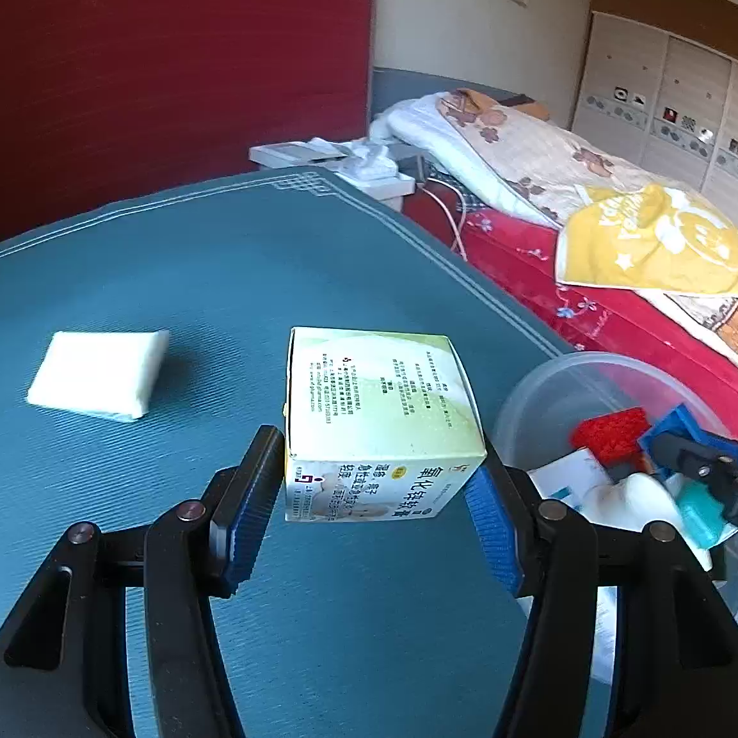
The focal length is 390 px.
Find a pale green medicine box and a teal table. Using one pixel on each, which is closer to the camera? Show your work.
Pale green medicine box: at (377, 412), depth ≈ 9.6 cm
Teal table: at (182, 278), depth ≈ 31.0 cm
Compare the depths: 9.6 < 31.0
Closer: pale green medicine box
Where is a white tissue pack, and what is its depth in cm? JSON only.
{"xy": [99, 374], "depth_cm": 16.8}
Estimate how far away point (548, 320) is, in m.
1.208
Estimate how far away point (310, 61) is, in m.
1.152
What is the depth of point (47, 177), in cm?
74.3
